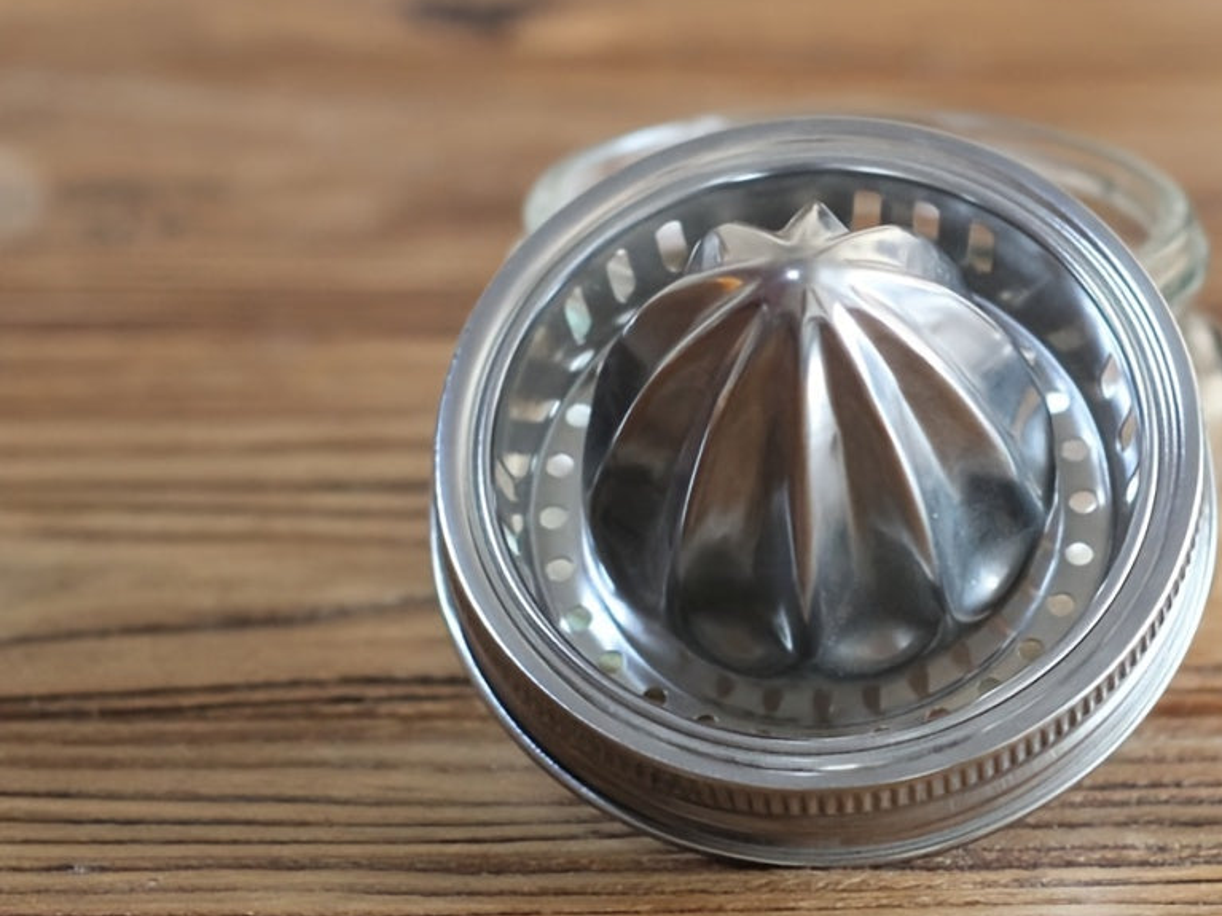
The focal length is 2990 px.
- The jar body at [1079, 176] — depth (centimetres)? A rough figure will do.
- Along the camera's viewing axis, the jar body at [1079, 176] is 39 cm out.
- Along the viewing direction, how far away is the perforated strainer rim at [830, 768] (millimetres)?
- The camera is separated from the perforated strainer rim at [830, 768] by 316 mm.
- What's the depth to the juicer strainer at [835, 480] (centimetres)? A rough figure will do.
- From the viewpoint of this photo, the juicer strainer at [835, 480] is 34 cm away.
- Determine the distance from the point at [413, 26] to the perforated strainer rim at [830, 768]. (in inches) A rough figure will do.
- The estimated distance from the perforated strainer rim at [830, 768] to the point at [413, 26] is 9 in.
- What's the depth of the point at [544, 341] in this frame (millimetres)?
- The point at [544, 341] is at a depth of 348 mm.
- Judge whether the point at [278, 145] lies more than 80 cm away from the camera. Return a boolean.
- false
